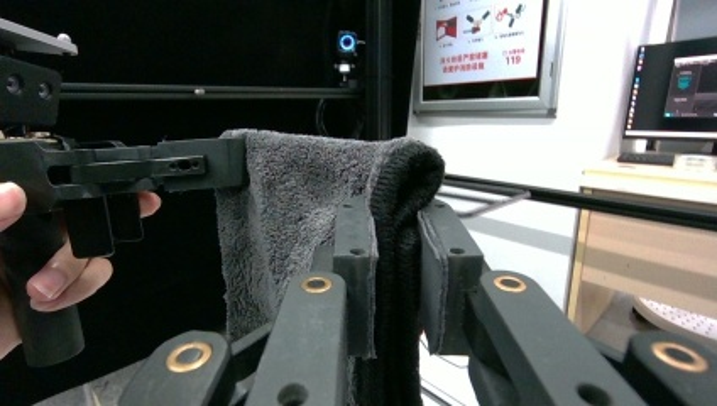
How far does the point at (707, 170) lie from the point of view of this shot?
111.8cm from the camera.
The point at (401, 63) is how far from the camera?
Roughly 148.3cm.
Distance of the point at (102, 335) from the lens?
Somewhere near 116.3cm.
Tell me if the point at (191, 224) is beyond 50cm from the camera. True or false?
True.
